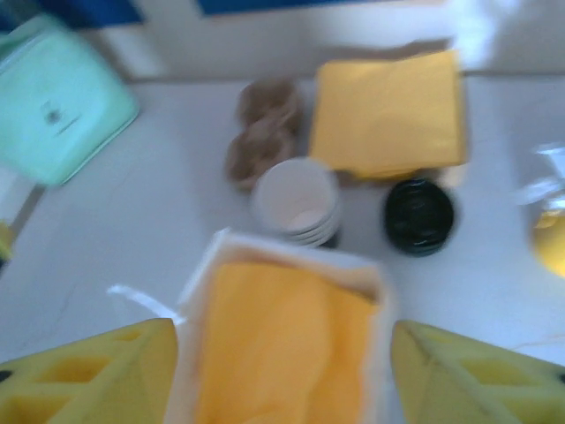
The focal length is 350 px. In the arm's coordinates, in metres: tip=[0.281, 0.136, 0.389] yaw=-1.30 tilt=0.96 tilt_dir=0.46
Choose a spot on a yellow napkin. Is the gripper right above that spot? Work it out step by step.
Yellow napkin: pixel (282, 344)
Spot straight below the gripper: (353, 370)
Error right in the image ≈ -0.051 m
Error up in the image ≈ 0.017 m
Image right, in the arm's axes = (cos(yaw), sin(yaw)) = (cos(-1.30), sin(-1.30)) = (0.267, -0.964)
Image up, in the arm's axes = (-sin(yaw), cos(yaw)) = (0.964, 0.267)
Move = error right × image right + error up × image up = -0.051 × (0.267, -0.964) + 0.017 × (0.964, 0.267) = (0.003, 0.054) m
Target = tip + move = (0.281, 0.136) + (0.003, 0.054) = (0.284, 0.190) m
Length of the move = √(0.003² + 0.054²) = 0.054 m
Lined up (within 0.02 m)? 0.054 ≥ 0.02, so no
